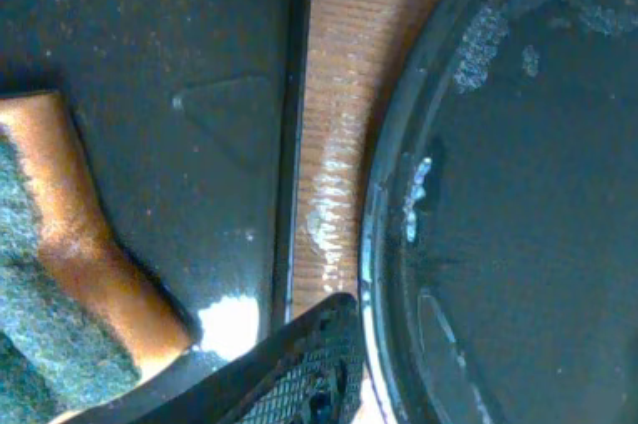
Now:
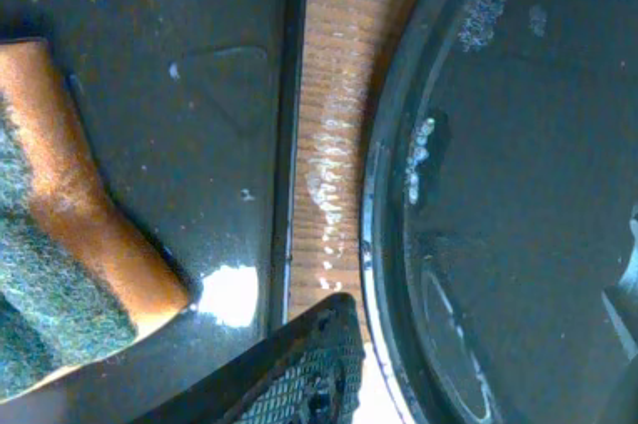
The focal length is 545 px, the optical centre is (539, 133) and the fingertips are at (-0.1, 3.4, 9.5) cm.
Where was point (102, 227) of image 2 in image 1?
[108, 272]
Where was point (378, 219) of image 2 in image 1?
[377, 258]
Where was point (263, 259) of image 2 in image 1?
[264, 297]
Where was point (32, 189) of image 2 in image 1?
[42, 237]
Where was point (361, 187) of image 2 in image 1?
[360, 226]
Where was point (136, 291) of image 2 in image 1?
[139, 334]
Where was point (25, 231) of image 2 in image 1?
[34, 278]
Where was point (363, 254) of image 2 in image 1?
[362, 293]
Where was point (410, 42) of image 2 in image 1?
[406, 85]
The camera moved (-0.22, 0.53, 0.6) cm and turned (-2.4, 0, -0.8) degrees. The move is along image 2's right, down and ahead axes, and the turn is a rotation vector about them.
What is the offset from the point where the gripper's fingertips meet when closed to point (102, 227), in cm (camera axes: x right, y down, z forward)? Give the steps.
In image 1: (108, 272)
Lens distortion: small
Without the rotation = (108, 272) rotated by (2.4, 0, 0.8) degrees = (110, 242)
Parallax in y = 242 - 227 = 15 px
Pixels from centre = 242 - 133 = 109 px
Depth = (focal length * move down - pixels from centre * move ahead) / parallax = (545 * 0.53 - 109 * 0.6) / 15 = (288.85 - 65.4) / 15 = 223.45 / 15 = 14.9 cm
Right of the camera ~ -12.1 cm
Down from the camera ~ 2.6 cm
From the fingertips = (right, down, depth) - fingertips = (-12.1, 2.6, 14.9) - (-0.1, 3.4, 9.5) = (-12.0, -0.8, 5.4) cm
Would closing now pinch that exact spot? no
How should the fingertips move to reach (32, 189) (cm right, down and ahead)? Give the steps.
In image 1: (42, 237)
Lens distortion: small
Without the rotation = (42, 237) rotated by (2.4, 0, 0.8) degrees = (44, 207)
Parallax in y = 207 - 189 = 18 px
Pixels from centre = 207 - 133 = 74 px
Depth = (focal length * move down - pixels from centre * move ahead) / parallax = (545 * 0.53 - 74 * 0.6) / 18 = (288.85 - 44.4) / 18 = 244.45 / 18 = 13.6 cm
Right of the camera = (x - centre x) * depth / focal length = (32 - 539) * 13.6 / 545 = -12.7 cm
Down from the camera = (y - centre y) * depth / focal length = (189 - 133) * 13.6 / 545 = 1.4 cm
From the fingertips = (right, down, depth) - fingertips = (-12.7, 1.4, 13.6) - (-0.1, 3.4, 9.5) = (-12.6, -2.0, 4.1) cm
Would closing now pinch that exact spot? no
